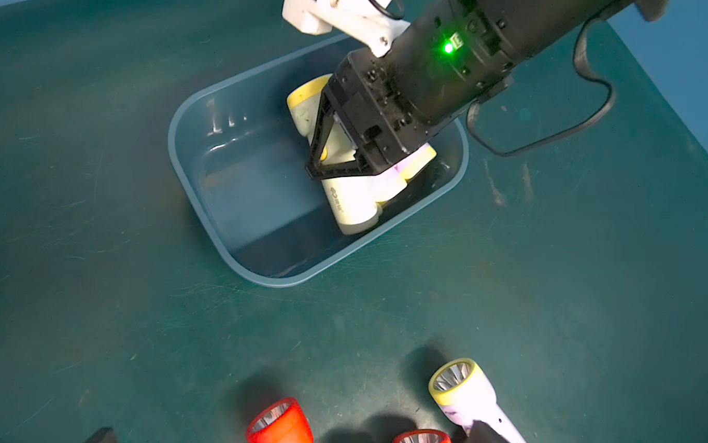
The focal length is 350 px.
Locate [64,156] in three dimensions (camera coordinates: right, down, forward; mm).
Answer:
(-254, -54, 264)

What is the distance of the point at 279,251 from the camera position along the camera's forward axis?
309mm

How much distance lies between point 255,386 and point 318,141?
0.191 m

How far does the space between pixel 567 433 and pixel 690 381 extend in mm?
173

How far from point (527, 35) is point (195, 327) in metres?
0.280

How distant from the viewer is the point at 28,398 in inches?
8.36

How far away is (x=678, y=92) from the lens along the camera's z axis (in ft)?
1.833

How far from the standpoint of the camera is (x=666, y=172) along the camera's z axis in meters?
0.525

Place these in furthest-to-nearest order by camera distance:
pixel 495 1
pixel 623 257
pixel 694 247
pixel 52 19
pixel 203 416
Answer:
pixel 694 247
pixel 623 257
pixel 52 19
pixel 203 416
pixel 495 1

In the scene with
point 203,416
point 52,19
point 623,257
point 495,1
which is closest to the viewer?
point 495,1

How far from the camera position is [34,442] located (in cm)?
20.7

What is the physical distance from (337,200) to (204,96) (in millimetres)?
130

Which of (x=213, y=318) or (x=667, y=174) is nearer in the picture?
(x=213, y=318)

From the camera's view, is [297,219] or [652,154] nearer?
[297,219]

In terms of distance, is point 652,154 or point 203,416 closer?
point 203,416

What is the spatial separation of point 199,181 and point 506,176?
33.6cm

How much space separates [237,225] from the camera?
30.1 centimetres

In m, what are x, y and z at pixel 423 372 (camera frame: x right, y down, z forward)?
(0.059, 0.129, 0.333)

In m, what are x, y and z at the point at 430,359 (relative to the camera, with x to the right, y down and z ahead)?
(0.066, 0.120, 0.339)

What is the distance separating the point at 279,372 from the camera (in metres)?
0.285

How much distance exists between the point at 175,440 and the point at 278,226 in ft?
0.589

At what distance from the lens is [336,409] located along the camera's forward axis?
295 mm

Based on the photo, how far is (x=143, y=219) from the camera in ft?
0.901
